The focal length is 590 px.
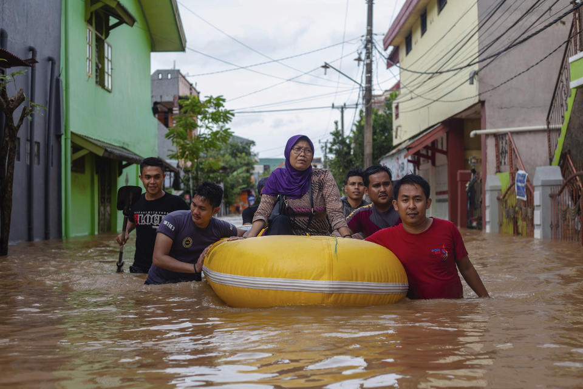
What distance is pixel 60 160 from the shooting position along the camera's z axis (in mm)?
14414

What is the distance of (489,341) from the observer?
3277mm

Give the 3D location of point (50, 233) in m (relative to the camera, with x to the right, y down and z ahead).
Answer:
(-5.72, 0.93, 13.96)

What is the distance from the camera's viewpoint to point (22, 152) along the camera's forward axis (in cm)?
1247

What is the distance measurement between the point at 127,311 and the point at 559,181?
437 inches

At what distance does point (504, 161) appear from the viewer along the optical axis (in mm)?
17750

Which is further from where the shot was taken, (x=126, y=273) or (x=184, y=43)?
(x=184, y=43)

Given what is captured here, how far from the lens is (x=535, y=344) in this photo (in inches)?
124

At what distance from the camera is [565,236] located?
12570 millimetres

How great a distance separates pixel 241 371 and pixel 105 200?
1708cm

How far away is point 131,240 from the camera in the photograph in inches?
575

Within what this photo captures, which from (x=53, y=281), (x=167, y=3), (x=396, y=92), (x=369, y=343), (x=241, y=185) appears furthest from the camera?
(x=241, y=185)

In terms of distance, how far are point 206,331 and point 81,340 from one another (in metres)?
0.76

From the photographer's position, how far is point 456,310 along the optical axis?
14.3 ft

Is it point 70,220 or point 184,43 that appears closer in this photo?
point 70,220

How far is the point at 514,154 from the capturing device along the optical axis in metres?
16.6

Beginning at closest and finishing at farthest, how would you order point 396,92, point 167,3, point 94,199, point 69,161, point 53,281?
point 53,281
point 69,161
point 94,199
point 167,3
point 396,92

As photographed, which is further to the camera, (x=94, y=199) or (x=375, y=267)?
(x=94, y=199)

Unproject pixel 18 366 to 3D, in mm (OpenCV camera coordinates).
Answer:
(-1317, 831, 2836)

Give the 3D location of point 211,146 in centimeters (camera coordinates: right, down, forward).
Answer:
(-246, -147, 1795)

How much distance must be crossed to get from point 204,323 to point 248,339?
28.9 inches

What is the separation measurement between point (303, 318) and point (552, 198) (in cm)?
1075

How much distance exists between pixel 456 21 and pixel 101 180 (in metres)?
12.7
